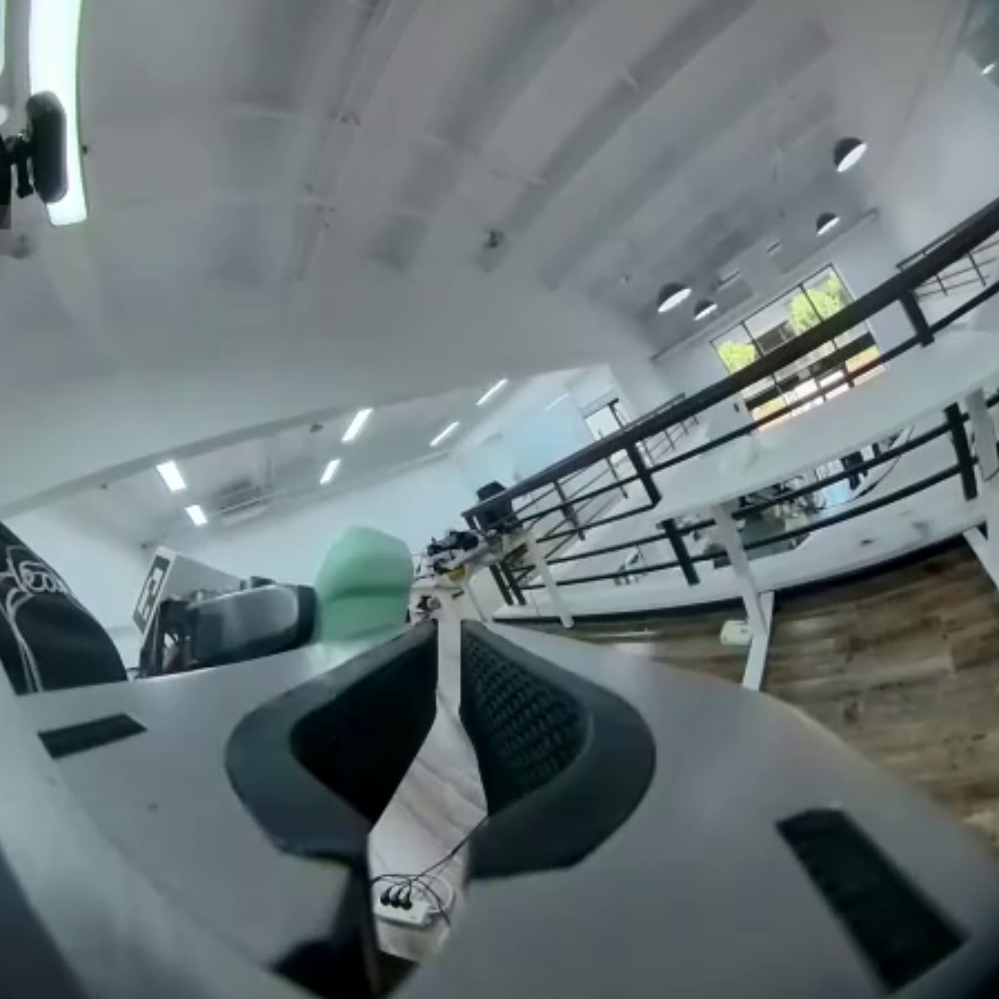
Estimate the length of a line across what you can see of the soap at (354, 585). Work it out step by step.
Physical size ≈ 4.4 cm
Edges: (314, 585), (410, 585)
Size in pixels = 410 - 314 = 96 px
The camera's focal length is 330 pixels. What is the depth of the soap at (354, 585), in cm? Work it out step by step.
Distance from the camera = focal length · physical size / size in pixels = 330 · 4.4 / 96 = 15.1 cm
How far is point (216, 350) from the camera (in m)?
2.305
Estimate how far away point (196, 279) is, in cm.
225.7
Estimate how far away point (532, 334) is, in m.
4.778
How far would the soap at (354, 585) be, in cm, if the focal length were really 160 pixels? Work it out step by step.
Distance from the camera = focal length · physical size / size in pixels = 160 · 4.4 / 96 = 7.3 cm
